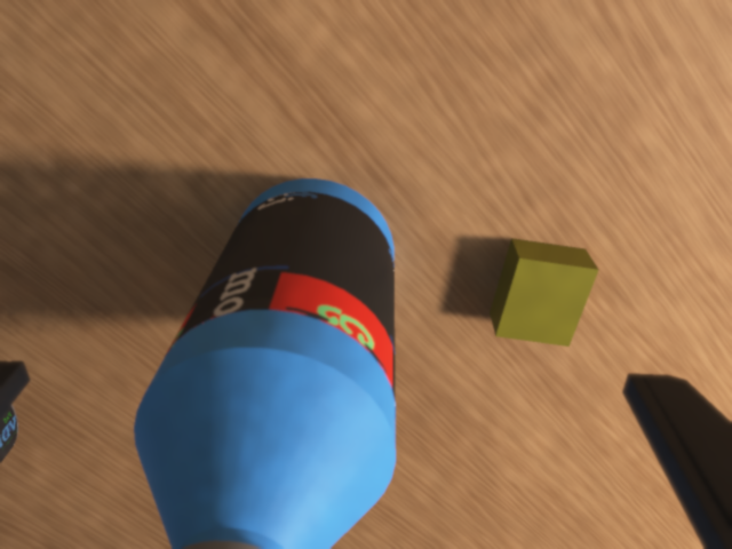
From this vantage point, how far off is the bottle seen at (279,380) (inches)?

5.4 inches

what depth is the block seen at (542,292) at
Measure in inches.

9.4 inches

How far back from the lens is the surface at (666,189) (inches)?

9.3 inches

Is the surface at (522,315) in front of the surface at (387,287), as seen from the camera? (yes/no)

no

Please tell me the depth of the surface at (60,153) as seen from the camera. Measure in inches.

9.4 inches

How much distance separates the camera from the surface at (599,280) (inches)?

10.1 inches

Report the point-to-point distance between the bottle seen at (279,380) and the block seen at (542,292). Measure in inches.

5.5 inches

In terms of depth, which comes first from the camera: the surface at (140,130) or the surface at (137,336)?

the surface at (140,130)

